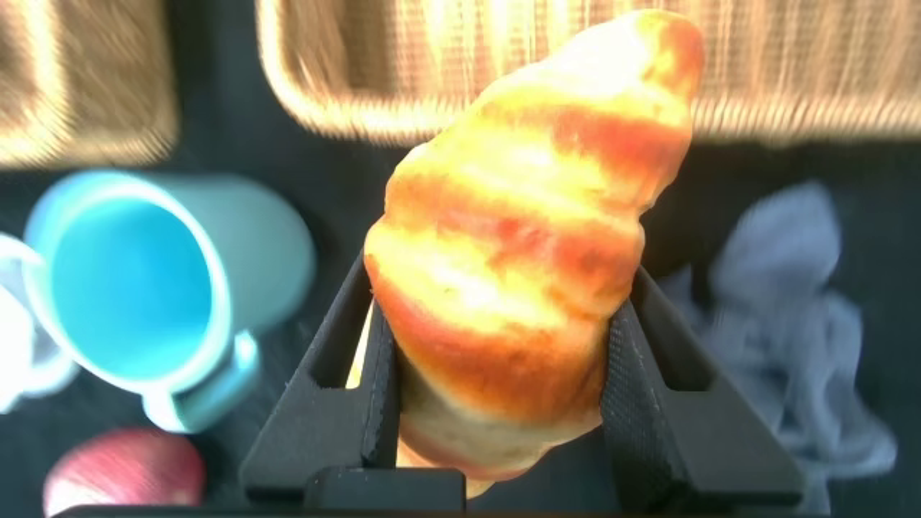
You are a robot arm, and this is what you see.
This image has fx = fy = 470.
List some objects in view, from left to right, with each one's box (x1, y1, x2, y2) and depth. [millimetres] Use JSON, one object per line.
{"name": "wicker basket", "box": [0, 0, 178, 167], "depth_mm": 197}
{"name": "light blue mug", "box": [24, 170, 315, 433], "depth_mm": 210}
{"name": "red apple", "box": [43, 429, 204, 517], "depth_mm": 249}
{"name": "wicker basket", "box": [256, 0, 921, 145], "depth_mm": 232}
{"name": "gray cloth", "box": [661, 183, 897, 514], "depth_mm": 201}

